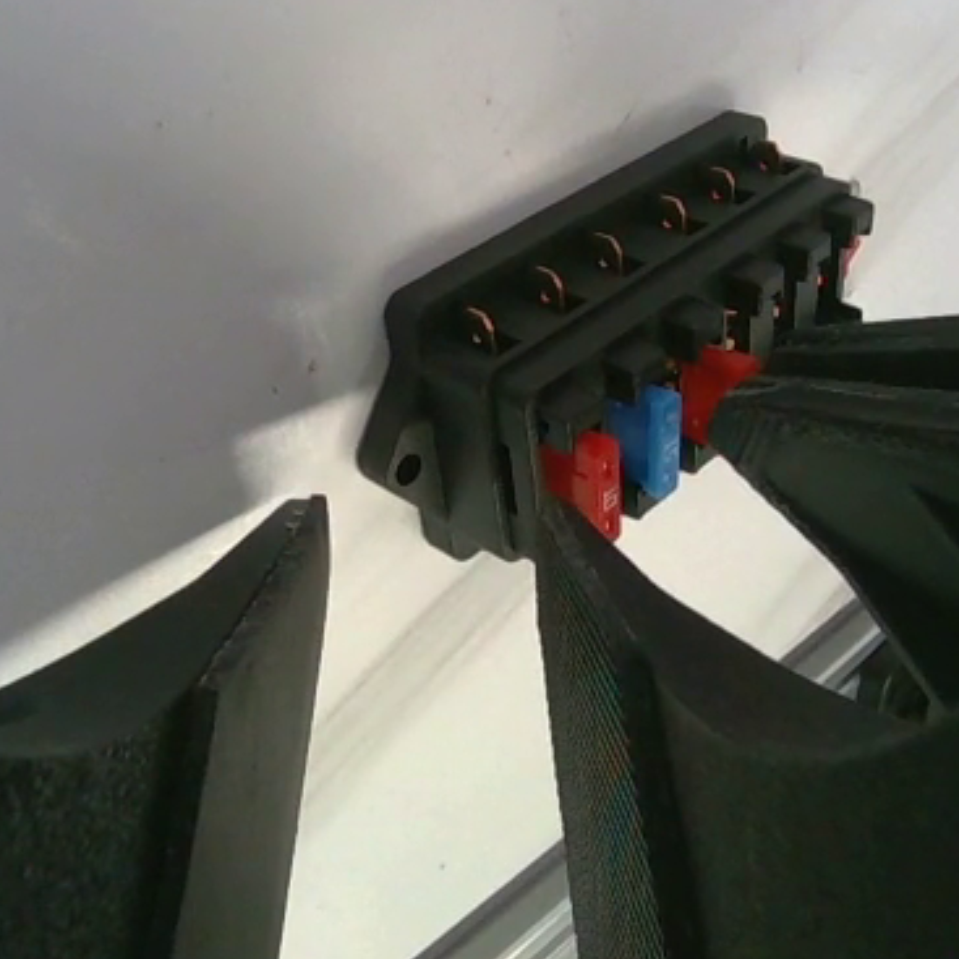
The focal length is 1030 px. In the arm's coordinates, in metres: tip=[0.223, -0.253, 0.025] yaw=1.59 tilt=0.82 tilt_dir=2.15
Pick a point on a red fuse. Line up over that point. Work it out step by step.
Red fuse: pixel (584, 479)
Spot straight below the gripper: (385, 504)
Offset right in the image ≈ 0.013 m
Offset up in the image ≈ 0.010 m
Image right, in the arm's axes = (cos(yaw), sin(yaw)) = (cos(1.59), sin(1.59)) = (-0.019, 1.000)
Image up, in the arm's axes = (-sin(yaw), cos(yaw)) = (-1.000, -0.019)
Move = offset right * image right + offset up * image up = 0.013 * (-0.019, 1.000) + 0.010 * (-1.000, -0.019) = (-0.010, 0.013) m
New position = tip + move = (0.223, -0.253) + (-0.010, 0.013) = (0.213, -0.240) m
Distance to move = sqrt((-0.010)^2 + 0.013^2) = 0.016 m
Lined up before the move (within 0.02 m)? 0.016 < 0.02, so yes
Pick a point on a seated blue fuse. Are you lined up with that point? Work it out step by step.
Seated blue fuse: pixel (644, 427)
Spot straight below the gripper: (385, 504)
Offset right in the image ≈ 0.027 m
Offset up in the image ≈ 0.012 m
Image right, in the arm's axes = (cos(yaw), sin(yaw)) = (cos(1.59), sin(1.59)) = (-0.019, 1.000)
Image up, in the arm's axes = (-sin(yaw), cos(yaw)) = (-1.000, -0.019)
Move = offset right * image right + offset up * image up = 0.027 * (-0.019, 1.000) + 0.012 * (-1.000, -0.019) = (-0.013, 0.027) m
New position = tip + move = (0.223, -0.253) + (-0.013, 0.027) = (0.210, -0.226) m
Distance to move = sqrt((-0.013)^2 + 0.027^2) = 0.030 m
Lined up (within 0.02 m)? 0.030 >= 0.02, so no
